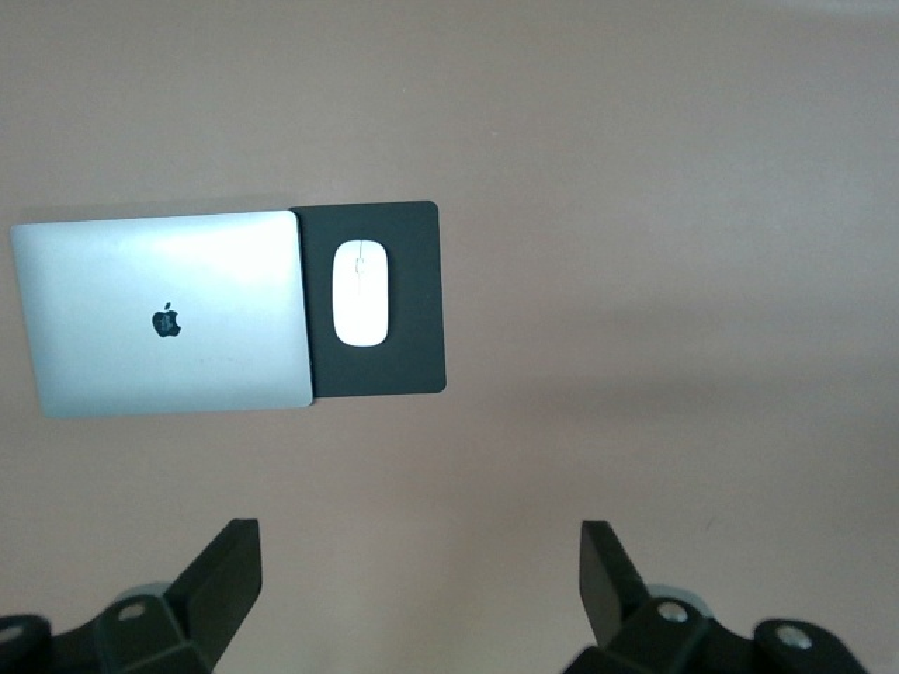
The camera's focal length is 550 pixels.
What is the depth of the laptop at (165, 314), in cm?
59.9
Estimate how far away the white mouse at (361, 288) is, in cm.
58.1
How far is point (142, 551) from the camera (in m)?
0.632
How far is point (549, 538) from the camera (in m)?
0.634
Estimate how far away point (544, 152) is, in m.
0.568
